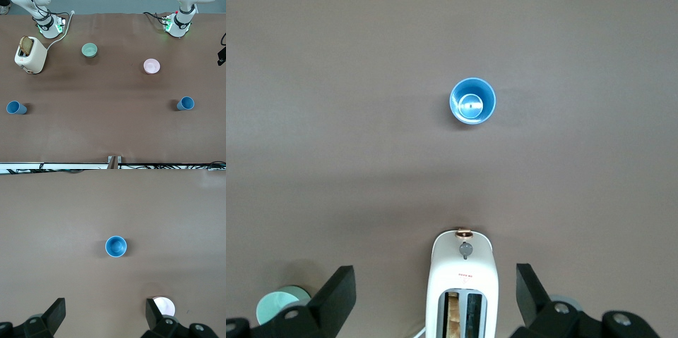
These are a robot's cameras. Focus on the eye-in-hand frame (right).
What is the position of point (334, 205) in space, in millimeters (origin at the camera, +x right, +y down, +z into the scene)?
(-281, 83, 641)

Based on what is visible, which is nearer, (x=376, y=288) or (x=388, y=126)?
(x=388, y=126)

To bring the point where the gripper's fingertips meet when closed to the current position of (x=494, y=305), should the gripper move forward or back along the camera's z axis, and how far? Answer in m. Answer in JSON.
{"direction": "forward", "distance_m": 0.332}

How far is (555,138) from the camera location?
60.2 cm

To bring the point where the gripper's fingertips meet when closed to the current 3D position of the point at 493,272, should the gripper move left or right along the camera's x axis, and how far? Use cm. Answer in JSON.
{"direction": "right", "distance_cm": 8.4}

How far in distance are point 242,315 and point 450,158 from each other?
2.193 ft

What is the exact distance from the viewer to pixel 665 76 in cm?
57.5

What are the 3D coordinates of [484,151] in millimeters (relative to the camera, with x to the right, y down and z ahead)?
(68, -41, 612)

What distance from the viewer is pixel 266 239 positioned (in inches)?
25.97

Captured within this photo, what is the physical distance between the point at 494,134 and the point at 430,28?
265 millimetres

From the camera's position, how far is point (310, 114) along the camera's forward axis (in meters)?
0.610

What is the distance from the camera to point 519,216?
63.0 centimetres

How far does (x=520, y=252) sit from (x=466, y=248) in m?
0.205

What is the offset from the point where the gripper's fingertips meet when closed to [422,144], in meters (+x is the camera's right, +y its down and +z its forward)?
(-0.059, -0.117, 0.450)

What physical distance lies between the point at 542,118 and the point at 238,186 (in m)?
0.719

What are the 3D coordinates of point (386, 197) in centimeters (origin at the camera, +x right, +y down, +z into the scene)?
(-15.6, 6.4, 63.4)

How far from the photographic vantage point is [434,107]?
1.970ft

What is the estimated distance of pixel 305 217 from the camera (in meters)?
0.648

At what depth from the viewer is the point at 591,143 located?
0.601 metres

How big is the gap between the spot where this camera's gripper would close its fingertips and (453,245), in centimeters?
39.5

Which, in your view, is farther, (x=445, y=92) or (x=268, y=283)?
(x=268, y=283)

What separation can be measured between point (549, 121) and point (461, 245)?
32.7cm

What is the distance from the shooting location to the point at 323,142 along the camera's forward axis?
2.033 ft

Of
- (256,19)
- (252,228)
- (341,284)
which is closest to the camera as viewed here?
(341,284)

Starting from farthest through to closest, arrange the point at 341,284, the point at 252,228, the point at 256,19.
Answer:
1. the point at 252,228
2. the point at 256,19
3. the point at 341,284

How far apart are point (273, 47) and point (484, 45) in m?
0.458

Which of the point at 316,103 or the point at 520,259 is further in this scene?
the point at 520,259
